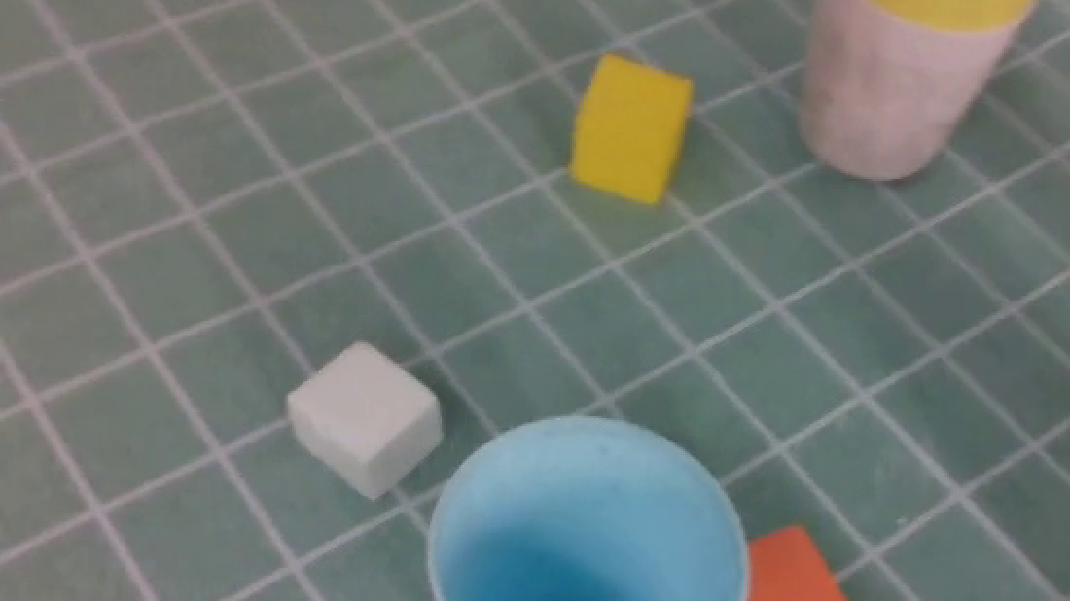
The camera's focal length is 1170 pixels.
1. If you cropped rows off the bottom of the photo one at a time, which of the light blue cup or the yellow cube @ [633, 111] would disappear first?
The light blue cup.
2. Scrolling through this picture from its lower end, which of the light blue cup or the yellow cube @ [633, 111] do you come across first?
The light blue cup.
